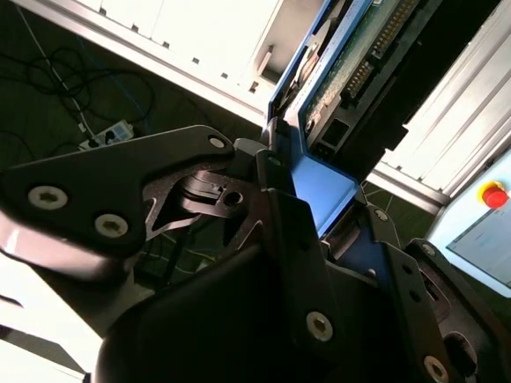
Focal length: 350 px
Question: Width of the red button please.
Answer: 0.028 m.

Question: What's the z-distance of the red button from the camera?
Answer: 0.467 m.

